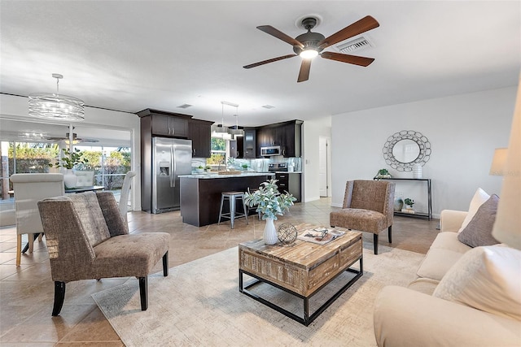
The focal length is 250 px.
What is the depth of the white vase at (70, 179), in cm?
391.2
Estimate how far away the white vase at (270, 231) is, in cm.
210.4
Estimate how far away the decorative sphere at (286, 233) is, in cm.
218.6
